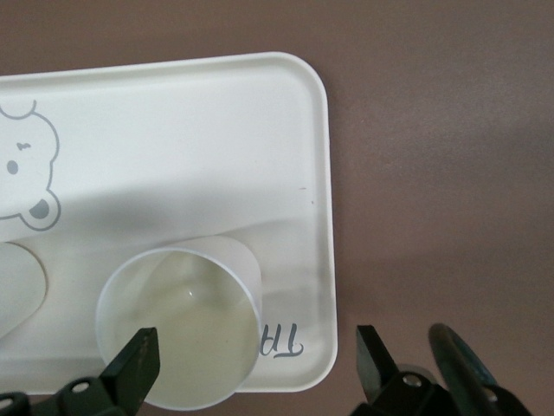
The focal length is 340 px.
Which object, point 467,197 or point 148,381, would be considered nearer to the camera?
point 148,381

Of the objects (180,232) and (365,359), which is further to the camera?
(180,232)

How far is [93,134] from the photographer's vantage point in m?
0.227

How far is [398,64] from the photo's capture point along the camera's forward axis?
8.31 inches

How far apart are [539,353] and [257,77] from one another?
262 mm

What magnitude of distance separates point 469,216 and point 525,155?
51 mm

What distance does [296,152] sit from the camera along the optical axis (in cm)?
21.8

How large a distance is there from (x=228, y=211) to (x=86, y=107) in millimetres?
119

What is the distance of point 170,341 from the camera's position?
18.6 cm

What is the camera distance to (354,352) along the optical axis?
233mm

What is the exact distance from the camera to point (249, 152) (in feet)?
0.724

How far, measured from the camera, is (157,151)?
225 millimetres

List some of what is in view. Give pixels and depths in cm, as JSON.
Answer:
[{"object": "tray", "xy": [217, 130], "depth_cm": 22.1}]

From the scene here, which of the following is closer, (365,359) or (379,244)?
(365,359)

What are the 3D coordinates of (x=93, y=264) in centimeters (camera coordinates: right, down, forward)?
(-13.2, 4.0, 23.8)

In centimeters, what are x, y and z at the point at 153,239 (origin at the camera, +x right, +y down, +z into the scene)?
(-8.7, 2.1, 23.2)

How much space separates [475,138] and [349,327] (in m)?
0.150

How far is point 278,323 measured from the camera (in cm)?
23.2
